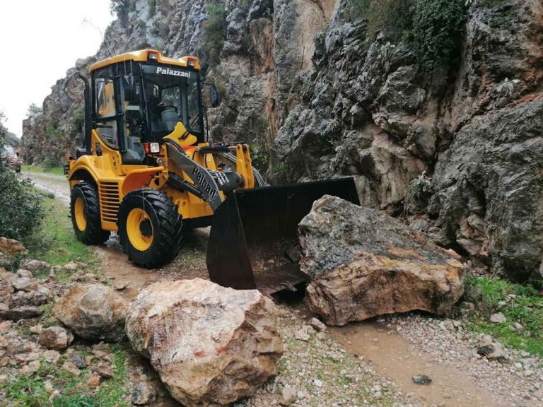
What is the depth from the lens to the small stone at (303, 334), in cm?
390.8
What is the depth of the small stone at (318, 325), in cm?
406.2
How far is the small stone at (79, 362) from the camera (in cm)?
312.7
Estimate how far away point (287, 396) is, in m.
2.992
